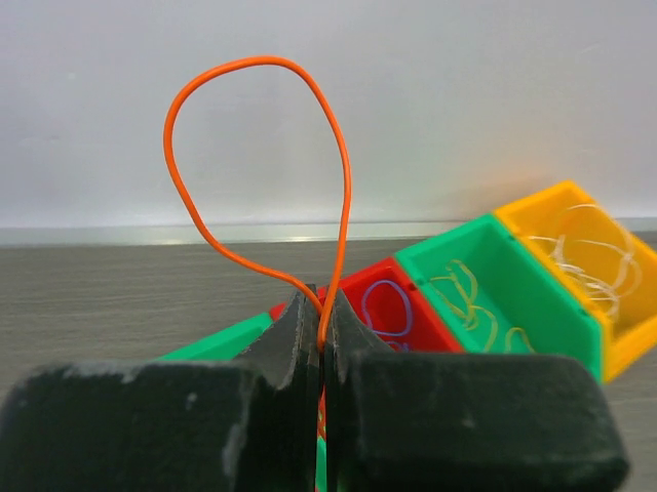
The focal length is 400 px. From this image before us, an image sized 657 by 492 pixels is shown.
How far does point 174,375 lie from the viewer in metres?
0.034

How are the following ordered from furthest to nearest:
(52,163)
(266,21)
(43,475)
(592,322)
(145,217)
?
(145,217)
(52,163)
(592,322)
(266,21)
(43,475)

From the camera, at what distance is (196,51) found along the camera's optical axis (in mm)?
309

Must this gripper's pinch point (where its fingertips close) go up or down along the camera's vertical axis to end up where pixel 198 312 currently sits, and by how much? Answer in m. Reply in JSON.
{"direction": "down", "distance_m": 0.044}

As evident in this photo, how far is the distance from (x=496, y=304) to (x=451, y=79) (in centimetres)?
22.8

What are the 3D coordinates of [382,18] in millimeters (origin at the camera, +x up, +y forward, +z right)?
(174, 302, 40)

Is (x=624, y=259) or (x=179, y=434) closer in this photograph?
(x=179, y=434)

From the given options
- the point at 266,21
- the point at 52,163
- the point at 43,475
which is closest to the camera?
the point at 43,475

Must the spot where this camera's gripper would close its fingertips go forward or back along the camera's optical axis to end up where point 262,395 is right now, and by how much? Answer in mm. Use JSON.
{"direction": "back", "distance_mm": 112}

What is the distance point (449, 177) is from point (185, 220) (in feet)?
0.991

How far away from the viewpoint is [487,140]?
41.1 centimetres

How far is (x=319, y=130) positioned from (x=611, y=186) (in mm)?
371

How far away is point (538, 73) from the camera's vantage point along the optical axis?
35.3cm

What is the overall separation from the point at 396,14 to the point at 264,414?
1.081 ft

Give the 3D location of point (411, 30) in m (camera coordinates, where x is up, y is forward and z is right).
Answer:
(0.170, 0.312, 0.064)

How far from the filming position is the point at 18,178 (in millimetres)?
390

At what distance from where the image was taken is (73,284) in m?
0.397

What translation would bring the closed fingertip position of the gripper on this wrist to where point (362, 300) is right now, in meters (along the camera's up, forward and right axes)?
(-0.029, 0.213, 0.033)

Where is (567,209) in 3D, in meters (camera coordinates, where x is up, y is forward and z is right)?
(0.042, 0.433, 0.257)

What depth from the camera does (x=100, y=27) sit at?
0.287m

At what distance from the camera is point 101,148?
37.1 cm

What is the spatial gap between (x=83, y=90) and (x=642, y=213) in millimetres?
661

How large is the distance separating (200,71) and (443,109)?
0.217 meters

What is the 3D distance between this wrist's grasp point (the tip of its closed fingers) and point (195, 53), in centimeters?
25.3

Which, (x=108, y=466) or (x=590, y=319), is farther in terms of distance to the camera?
(x=590, y=319)

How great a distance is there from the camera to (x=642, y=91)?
0.379m

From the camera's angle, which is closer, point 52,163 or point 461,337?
point 461,337
